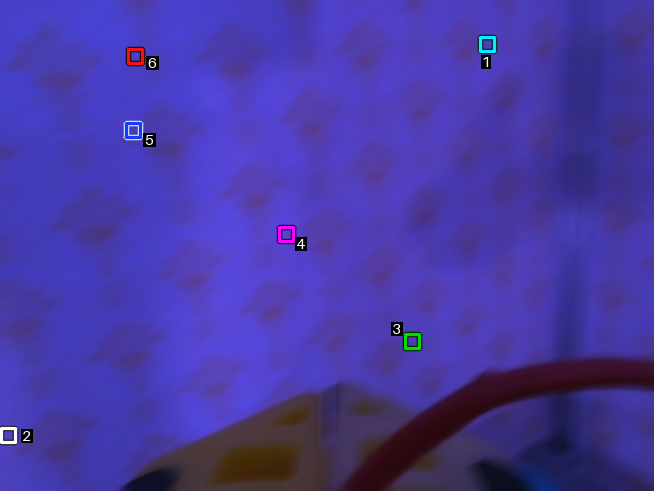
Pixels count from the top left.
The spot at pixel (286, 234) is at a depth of 18.9 inches.
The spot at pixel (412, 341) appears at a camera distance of 23.9 inches.
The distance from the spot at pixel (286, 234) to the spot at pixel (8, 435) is 11.7 inches.
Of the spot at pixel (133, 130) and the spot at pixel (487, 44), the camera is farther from the spot at pixel (487, 44).
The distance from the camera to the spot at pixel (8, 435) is 15.4 inches.
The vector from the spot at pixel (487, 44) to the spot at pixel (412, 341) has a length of 15.1 inches.
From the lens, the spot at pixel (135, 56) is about 14.8 inches away.
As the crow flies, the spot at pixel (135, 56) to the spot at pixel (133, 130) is 2.4 inches.
